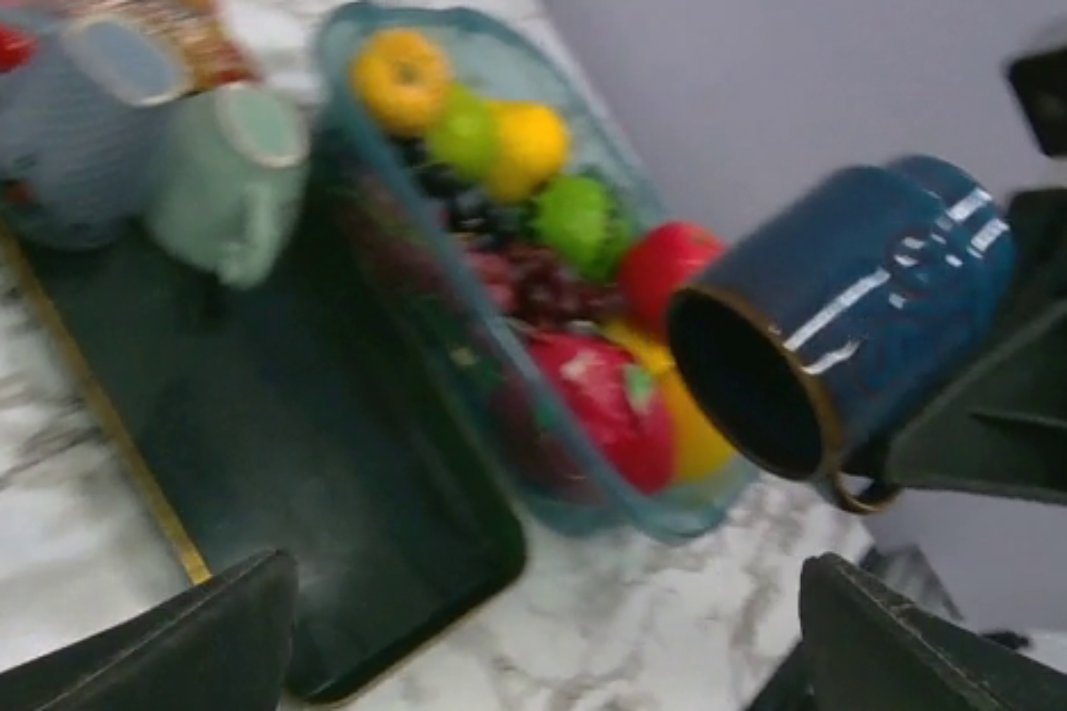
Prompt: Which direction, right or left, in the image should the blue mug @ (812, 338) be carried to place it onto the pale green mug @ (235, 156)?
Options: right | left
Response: left

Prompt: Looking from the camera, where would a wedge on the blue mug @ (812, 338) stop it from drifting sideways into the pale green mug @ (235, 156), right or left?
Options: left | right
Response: left

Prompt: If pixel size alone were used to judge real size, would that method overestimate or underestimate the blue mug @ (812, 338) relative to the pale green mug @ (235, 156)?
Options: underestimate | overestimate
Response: overestimate

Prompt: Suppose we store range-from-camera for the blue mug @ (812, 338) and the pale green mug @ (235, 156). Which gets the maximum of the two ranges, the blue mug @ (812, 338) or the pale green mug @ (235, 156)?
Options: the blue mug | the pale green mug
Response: the pale green mug

